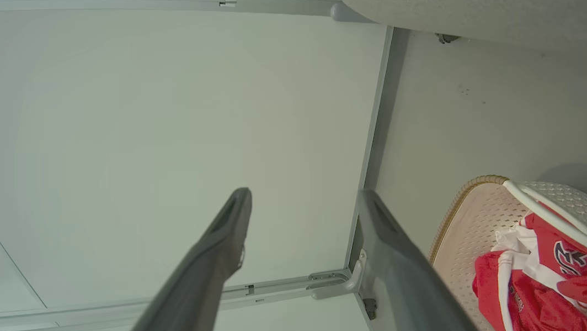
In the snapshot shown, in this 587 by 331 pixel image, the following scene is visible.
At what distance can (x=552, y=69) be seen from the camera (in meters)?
0.40

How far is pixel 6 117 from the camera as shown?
0.65 meters

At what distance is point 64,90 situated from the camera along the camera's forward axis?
0.65 meters

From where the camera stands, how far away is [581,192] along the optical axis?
0.34 meters

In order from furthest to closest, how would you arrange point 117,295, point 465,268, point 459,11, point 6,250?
point 117,295 → point 6,250 → point 465,268 → point 459,11

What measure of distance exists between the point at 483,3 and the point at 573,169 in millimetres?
364

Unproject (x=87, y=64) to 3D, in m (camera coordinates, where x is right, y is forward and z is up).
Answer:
(-0.489, 0.638, 0.239)

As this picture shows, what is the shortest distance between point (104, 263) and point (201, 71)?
743 mm

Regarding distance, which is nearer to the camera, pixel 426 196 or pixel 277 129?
pixel 426 196

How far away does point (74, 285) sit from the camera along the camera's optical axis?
3.047 ft

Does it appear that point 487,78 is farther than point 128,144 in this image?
No

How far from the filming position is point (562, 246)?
1.007 ft

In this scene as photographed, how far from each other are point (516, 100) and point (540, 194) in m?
0.24

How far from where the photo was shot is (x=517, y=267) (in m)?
0.41

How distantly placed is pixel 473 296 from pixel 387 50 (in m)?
0.62

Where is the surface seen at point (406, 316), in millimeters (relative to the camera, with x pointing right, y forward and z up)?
(28, 66, -38)

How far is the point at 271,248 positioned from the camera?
102.2cm
